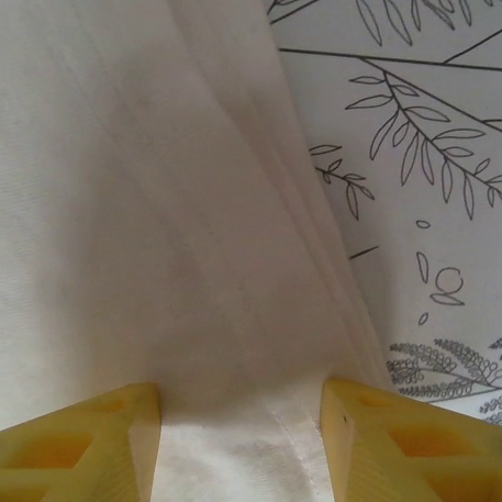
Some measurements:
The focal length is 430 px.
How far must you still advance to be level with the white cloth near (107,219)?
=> around 1.3 cm
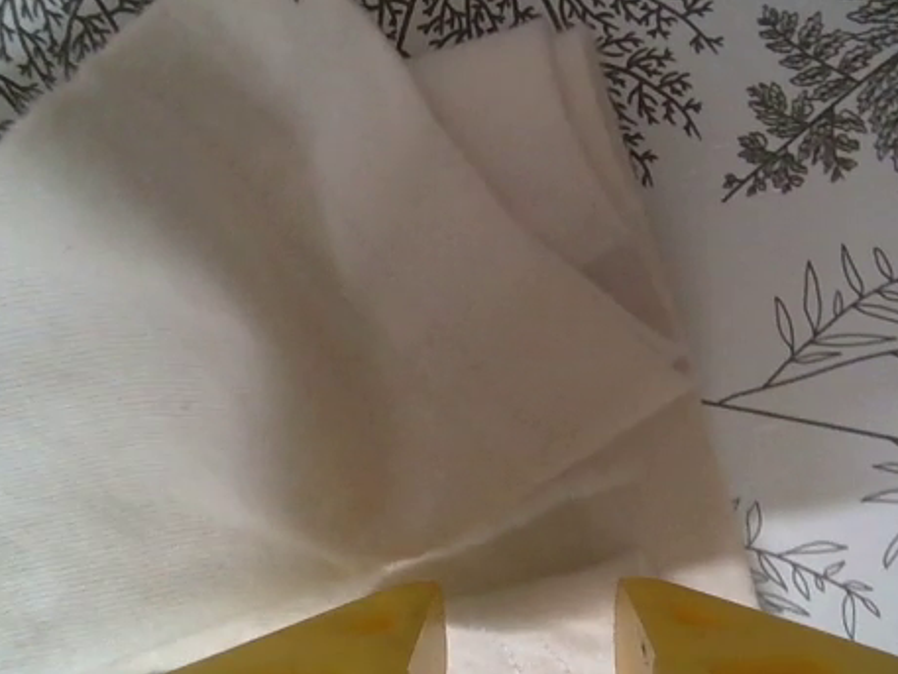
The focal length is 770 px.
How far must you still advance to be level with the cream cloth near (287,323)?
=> around 1.5 cm
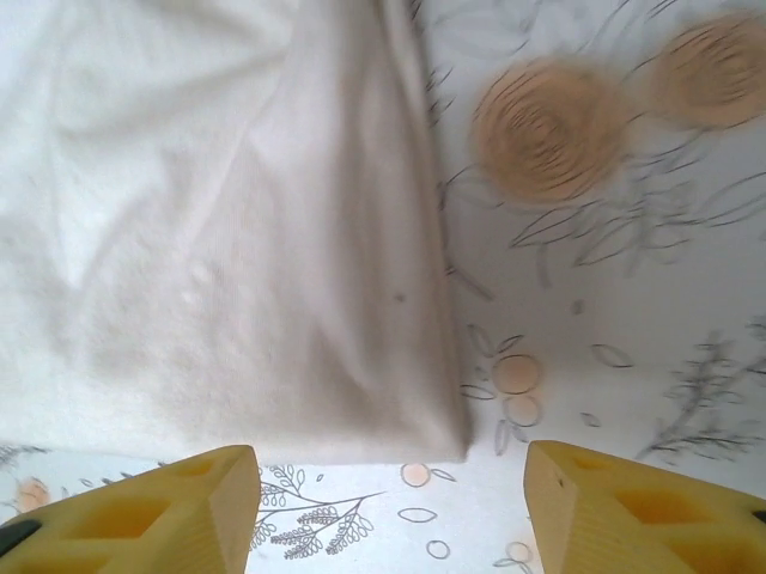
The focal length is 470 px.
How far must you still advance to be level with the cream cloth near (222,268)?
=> around 6.8 cm
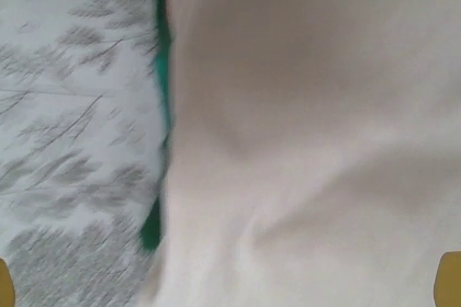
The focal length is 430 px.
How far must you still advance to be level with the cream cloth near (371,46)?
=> around 12.0 cm
